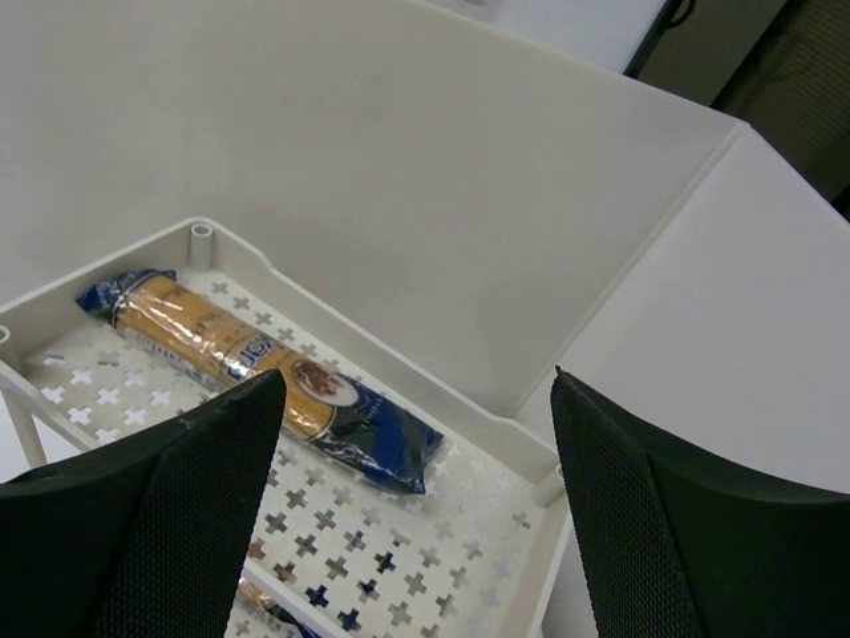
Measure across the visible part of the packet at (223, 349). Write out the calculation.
Actual span: about 27.1 cm
Endpoints: (106, 280), (424, 468)
Span in pixels = sqrt((424 - 106)^2 + (468 - 280)^2) = 369 px
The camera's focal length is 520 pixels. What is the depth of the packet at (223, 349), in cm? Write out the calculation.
Distance from the camera = focal length * actual span / span in pixels = 520 * 27.1 / 369 = 38.2 cm
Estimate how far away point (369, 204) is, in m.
0.556
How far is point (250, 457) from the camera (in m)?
0.124
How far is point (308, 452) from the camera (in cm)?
38.6
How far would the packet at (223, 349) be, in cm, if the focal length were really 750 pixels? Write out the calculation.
Distance from the camera = focal length * actual span / span in pixels = 750 * 27.1 / 369 = 55.1 cm
